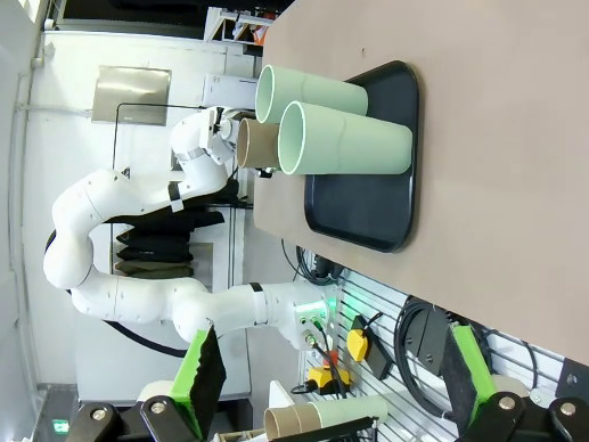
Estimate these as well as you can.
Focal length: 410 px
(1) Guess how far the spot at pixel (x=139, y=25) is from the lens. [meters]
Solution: 3.863 m
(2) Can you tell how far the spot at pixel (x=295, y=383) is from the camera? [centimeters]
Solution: 323.3 cm
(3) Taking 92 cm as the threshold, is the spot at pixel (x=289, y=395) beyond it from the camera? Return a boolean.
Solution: true
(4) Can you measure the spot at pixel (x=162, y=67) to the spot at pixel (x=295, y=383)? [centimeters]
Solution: 333.5 cm
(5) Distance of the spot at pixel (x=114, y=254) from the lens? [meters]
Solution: 4.033 m
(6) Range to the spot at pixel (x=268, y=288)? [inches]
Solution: 40.8 in
